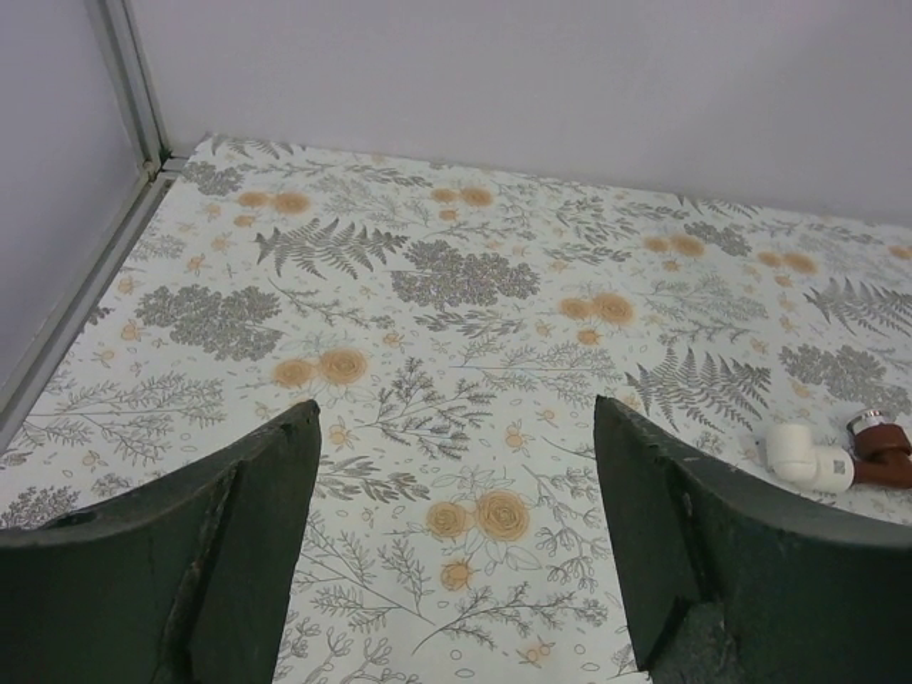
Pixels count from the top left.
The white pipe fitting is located 40 centimeters from the end effector's fingertips.
